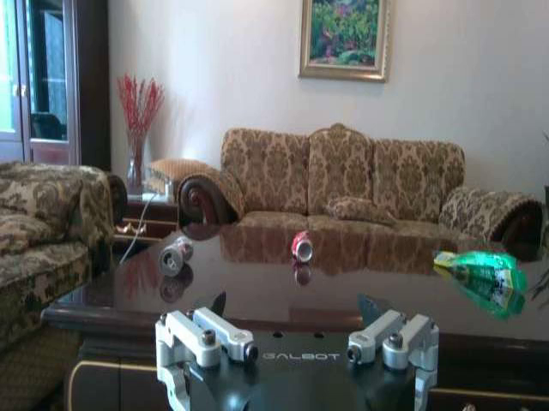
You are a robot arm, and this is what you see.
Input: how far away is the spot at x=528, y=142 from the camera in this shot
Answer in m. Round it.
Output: 2.57 m from the camera.
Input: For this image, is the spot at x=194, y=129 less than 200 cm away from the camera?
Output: no
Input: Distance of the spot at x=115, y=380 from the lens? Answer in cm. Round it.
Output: Estimated at 58 cm.
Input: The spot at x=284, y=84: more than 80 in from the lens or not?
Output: yes
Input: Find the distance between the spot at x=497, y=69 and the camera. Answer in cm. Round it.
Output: I'd say 254 cm.
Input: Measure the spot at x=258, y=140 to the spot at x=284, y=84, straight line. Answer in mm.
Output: About 552 mm.
